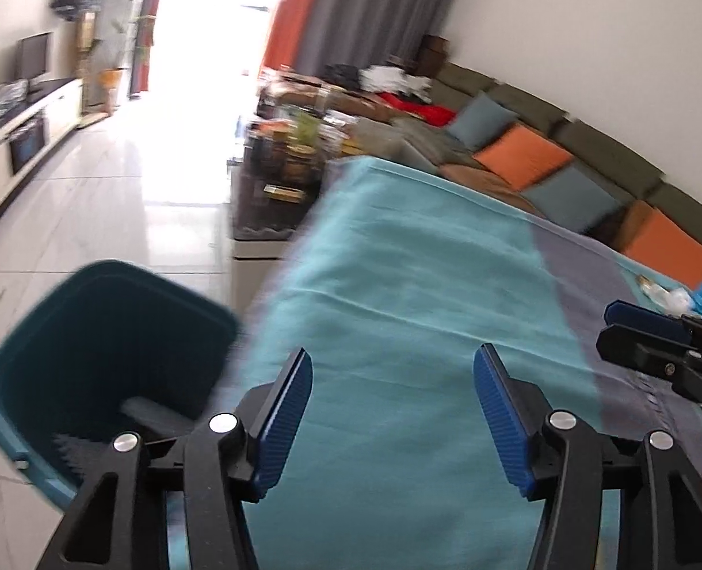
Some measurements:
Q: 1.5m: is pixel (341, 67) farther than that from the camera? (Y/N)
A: Y
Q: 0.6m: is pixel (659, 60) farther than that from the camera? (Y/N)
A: Y
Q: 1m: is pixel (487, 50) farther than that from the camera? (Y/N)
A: Y
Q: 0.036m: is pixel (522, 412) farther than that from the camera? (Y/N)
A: Y
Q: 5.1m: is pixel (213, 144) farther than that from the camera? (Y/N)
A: N
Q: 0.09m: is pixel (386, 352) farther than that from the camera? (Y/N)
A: Y
